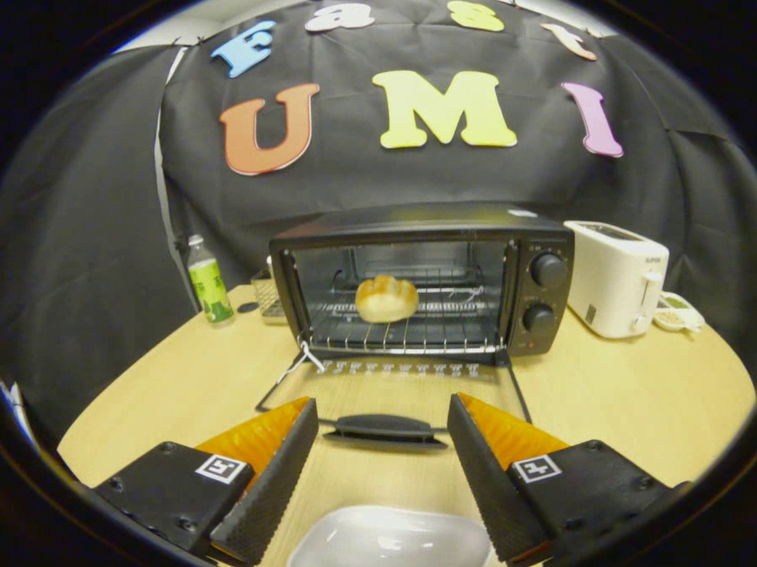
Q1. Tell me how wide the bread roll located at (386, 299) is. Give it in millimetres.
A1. roughly 72mm

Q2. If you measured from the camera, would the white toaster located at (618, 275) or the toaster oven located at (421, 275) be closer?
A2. the white toaster

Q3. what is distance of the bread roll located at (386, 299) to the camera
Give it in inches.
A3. roughly 12.0in

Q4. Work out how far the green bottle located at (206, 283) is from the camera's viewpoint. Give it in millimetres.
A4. roughly 429mm

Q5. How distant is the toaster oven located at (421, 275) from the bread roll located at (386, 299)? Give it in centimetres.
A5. roughly 22.1cm

